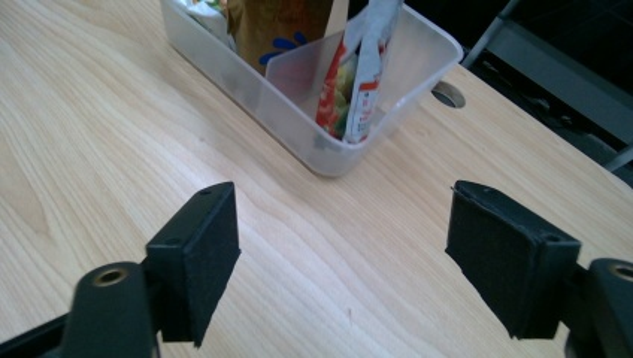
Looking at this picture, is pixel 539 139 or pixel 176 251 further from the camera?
pixel 539 139

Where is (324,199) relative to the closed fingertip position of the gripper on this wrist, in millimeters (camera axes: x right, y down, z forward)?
(-2, 7, 140)

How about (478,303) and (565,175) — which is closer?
(478,303)

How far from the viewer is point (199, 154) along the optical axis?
24.3cm

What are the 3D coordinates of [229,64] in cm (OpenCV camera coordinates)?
(-6.6, -8.8, 24.8)

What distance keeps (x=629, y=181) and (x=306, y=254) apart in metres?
2.12

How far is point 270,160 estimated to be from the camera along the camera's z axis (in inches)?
10.21

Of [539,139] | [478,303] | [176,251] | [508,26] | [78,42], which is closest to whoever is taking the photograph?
[176,251]

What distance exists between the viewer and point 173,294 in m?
0.07

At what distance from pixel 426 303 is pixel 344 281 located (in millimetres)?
62

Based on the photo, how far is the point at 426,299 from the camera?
22.8 cm

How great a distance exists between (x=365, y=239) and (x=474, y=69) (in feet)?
6.34

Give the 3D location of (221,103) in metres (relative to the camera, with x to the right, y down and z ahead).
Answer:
(-0.081, -0.066, 0.279)

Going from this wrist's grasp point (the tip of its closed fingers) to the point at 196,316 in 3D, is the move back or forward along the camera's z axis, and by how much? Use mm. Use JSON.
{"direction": "back", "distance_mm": 44}

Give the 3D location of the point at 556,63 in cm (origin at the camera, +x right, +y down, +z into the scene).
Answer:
(101.6, -49.3, 135.4)

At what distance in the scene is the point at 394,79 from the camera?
1.008 feet

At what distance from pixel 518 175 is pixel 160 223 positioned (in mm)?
344

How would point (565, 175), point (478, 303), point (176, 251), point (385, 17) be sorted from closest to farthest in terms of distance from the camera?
point (176, 251), point (385, 17), point (478, 303), point (565, 175)

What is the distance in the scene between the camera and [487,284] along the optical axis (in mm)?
80

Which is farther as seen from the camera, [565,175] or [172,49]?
[565,175]

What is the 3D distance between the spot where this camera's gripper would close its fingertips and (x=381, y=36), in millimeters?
124

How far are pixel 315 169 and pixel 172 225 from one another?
186mm

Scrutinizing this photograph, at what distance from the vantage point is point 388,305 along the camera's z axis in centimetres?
21.7

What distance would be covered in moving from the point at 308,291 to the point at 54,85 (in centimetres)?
24.1

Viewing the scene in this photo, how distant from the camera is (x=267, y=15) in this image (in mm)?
229

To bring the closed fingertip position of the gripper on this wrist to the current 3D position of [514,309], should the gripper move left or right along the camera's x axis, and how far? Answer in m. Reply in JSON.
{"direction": "right", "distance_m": 0.035}

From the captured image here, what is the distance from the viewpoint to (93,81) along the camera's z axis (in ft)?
0.83
